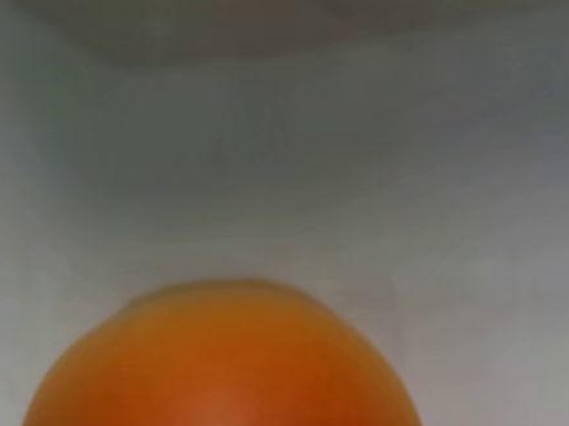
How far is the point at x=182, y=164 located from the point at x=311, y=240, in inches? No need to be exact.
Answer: approx. 1 in
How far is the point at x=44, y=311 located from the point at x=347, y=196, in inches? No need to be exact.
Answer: approx. 2 in
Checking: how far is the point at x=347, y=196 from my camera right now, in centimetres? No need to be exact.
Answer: approx. 14 cm
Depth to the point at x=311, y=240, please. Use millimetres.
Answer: approx. 141 mm
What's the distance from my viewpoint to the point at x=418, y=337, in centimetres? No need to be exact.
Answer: approx. 14 cm
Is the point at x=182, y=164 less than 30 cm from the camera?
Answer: yep
